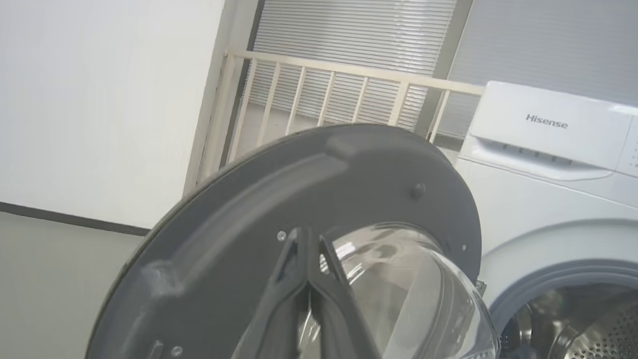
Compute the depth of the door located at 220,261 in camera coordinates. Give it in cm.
18.0 centimeters

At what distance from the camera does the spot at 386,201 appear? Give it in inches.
9.9 inches

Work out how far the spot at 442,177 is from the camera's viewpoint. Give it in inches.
11.5 inches

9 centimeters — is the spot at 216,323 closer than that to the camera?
no

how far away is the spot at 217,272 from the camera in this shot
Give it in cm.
18.0 centimeters

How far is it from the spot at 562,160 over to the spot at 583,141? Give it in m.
0.033 meters

